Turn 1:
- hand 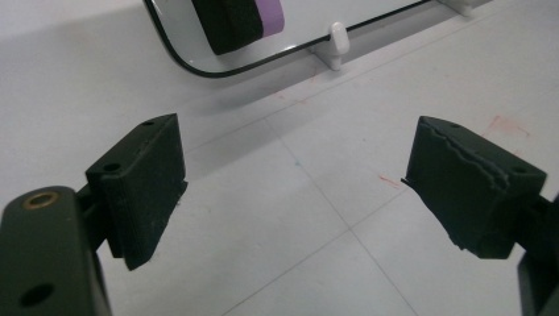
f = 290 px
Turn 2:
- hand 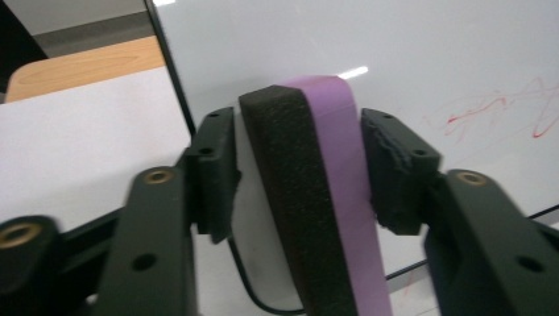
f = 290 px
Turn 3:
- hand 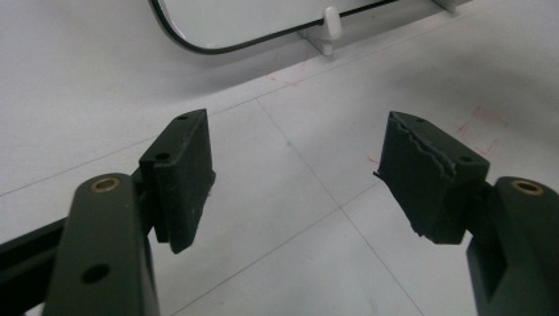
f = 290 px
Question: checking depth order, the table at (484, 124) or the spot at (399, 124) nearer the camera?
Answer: spot at (399, 124)

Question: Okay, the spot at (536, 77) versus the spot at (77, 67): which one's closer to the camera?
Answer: spot at (77, 67)

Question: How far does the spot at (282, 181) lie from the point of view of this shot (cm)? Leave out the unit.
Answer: 16.7

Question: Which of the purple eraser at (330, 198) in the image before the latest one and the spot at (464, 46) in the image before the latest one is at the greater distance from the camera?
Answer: spot at (464, 46) in the image before the latest one

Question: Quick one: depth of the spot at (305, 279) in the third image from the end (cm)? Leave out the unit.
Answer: 14.4

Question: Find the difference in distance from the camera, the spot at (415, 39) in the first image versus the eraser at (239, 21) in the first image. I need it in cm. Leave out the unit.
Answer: 12.1

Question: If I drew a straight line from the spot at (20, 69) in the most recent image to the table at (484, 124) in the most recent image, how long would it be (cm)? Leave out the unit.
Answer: 32.6

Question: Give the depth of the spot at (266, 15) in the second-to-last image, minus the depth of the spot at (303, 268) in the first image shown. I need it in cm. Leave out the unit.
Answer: -3.4

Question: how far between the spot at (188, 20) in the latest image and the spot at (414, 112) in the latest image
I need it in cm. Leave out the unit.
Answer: 16.6

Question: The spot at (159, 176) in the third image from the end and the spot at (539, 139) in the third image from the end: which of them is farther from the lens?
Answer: spot at (539, 139) in the third image from the end

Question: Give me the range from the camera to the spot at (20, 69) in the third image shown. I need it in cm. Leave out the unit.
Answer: 18.5

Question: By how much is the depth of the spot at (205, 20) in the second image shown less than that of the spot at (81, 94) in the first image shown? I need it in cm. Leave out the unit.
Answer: 9.4

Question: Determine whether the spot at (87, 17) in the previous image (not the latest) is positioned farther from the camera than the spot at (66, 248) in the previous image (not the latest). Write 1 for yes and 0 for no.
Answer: 1

